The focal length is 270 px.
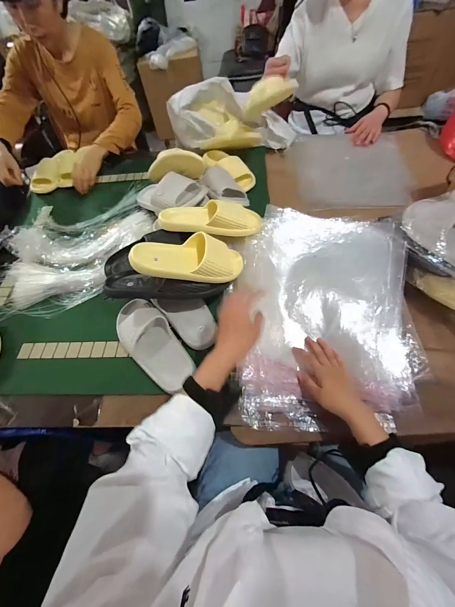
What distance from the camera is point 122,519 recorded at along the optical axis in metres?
0.268

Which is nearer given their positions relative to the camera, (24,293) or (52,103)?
(24,293)

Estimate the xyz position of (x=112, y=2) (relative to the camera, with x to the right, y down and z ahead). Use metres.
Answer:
(-0.716, -1.874, 1.656)

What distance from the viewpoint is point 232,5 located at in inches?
63.92

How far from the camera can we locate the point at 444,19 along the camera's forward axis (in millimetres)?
1412

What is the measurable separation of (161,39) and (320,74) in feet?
4.436

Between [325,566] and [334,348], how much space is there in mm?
350

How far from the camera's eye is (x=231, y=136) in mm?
833

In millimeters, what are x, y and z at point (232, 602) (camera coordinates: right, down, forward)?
(3, 213, 189)

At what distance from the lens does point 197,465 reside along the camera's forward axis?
1.257 ft

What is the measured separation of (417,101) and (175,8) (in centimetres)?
161.2

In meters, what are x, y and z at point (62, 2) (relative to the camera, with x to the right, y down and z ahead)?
(-0.477, -0.870, 0.768)

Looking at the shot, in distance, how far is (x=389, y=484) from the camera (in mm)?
366

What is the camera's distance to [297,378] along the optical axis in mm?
519

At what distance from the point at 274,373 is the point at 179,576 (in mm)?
325

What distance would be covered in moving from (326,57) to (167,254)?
3.048 ft

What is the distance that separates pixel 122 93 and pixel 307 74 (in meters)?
0.644

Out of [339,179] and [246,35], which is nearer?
[339,179]

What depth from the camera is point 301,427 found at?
507mm

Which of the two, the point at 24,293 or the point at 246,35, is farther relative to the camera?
the point at 246,35

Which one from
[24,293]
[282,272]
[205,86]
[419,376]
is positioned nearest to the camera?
[419,376]

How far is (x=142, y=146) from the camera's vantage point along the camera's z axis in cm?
114.6

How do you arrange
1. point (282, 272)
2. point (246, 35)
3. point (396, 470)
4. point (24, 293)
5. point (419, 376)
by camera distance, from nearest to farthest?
point (396, 470), point (419, 376), point (282, 272), point (24, 293), point (246, 35)
